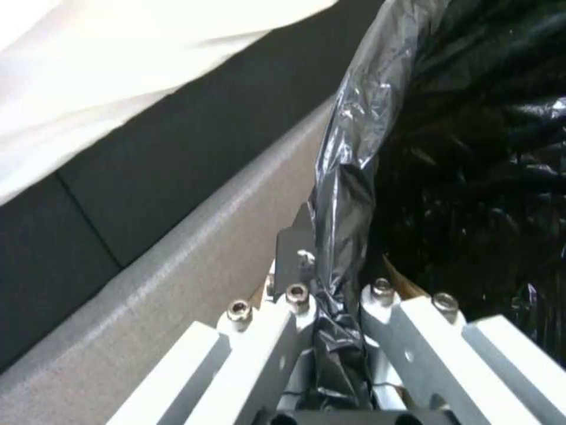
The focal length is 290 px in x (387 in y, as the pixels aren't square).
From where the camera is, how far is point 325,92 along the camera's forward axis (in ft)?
1.649

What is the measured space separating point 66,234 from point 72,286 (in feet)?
0.165

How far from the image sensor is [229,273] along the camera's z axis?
45.8 centimetres

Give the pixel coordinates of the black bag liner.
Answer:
(347,200)

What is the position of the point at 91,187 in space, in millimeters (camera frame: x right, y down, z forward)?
(-204, -23, 307)

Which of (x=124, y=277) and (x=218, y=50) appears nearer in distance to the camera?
(x=218, y=50)

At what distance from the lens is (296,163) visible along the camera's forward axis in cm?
49.6

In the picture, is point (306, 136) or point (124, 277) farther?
point (306, 136)

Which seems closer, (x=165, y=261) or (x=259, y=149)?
(x=165, y=261)

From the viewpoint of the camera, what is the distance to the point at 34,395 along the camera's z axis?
32.1cm

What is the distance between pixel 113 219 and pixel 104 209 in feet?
0.048

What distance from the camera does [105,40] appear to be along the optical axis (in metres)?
0.239

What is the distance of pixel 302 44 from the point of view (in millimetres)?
433

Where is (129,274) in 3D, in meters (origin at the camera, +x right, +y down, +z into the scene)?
(-0.189, 0.056, 0.359)

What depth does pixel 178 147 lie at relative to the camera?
35.5 centimetres

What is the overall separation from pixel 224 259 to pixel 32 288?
22.3cm

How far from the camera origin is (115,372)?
14.71 inches
